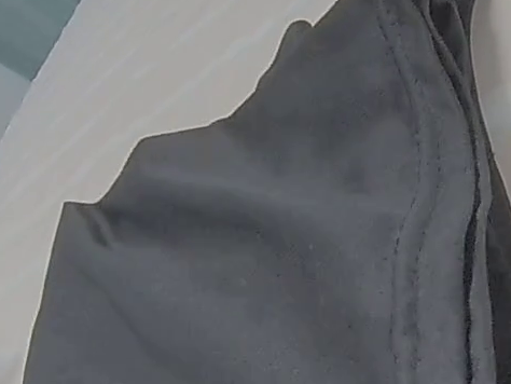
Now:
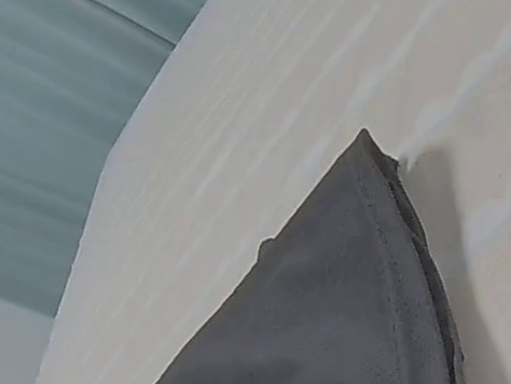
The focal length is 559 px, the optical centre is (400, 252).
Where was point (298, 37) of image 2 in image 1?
out of view
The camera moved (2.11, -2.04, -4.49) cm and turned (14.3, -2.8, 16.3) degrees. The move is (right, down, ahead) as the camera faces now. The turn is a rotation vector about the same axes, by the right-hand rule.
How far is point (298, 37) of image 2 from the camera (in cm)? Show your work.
Match in image 1: out of view, so can't triangulate
Depth by eye ≈ 49.0 cm
